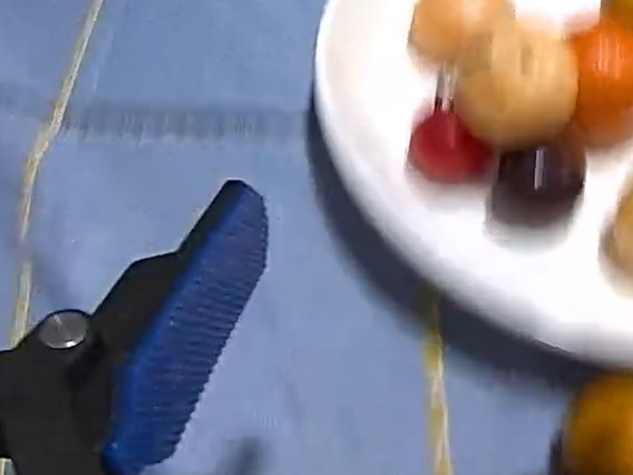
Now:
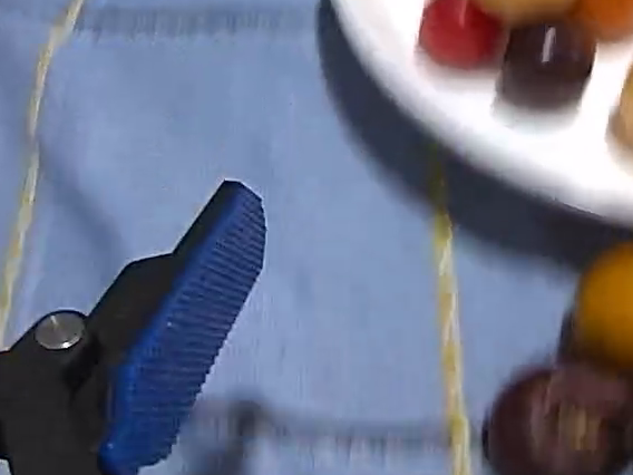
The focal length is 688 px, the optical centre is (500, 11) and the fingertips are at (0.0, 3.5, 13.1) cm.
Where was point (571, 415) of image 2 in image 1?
out of view
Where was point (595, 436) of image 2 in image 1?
out of view
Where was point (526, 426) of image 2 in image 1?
out of view
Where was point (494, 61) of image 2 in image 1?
[484, 179]
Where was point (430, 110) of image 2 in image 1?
[415, 244]
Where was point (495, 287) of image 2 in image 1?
[486, 410]
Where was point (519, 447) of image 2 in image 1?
out of view
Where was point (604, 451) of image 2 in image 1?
out of view
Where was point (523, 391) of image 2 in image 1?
out of view
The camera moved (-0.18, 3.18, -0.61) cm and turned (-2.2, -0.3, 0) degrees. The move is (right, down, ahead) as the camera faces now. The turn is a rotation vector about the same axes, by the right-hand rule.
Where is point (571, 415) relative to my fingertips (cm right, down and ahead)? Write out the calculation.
Same point in image 1: out of view, so can't triangulate
Estimated depth ≈ 15.4 cm
Right of the camera ≈ 1.8 cm
Down from the camera ≈ 10.4 cm
From the fingertips = (right, down, depth) − fingertips = (1.8, 10.4, 15.4) − (0.0, 3.5, 13.1) = (1.8, 6.9, 2.3) cm
Would the fingertips close on that exact spot? no
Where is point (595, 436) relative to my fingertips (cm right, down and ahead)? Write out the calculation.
Same point in image 1: out of view, so can't triangulate
Estimated depth ≈ 15.1 cm
Right of the camera ≈ 2.5 cm
Down from the camera ≈ 10.9 cm
From the fingertips = (right, down, depth) − fingertips = (2.5, 10.9, 15.1) − (0.0, 3.5, 13.1) = (2.5, 7.4, 2.0) cm
Would the fingertips close on that exact spot? no
